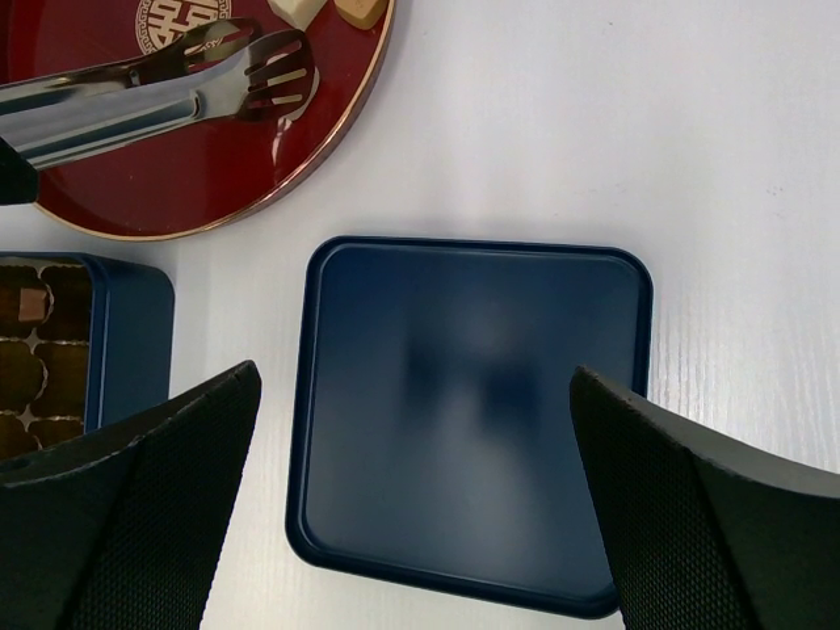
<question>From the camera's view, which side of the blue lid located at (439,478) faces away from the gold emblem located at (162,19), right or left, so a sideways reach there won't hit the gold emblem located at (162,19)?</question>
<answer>right</answer>
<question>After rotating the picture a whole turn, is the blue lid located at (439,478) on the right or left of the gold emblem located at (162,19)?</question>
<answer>right</answer>
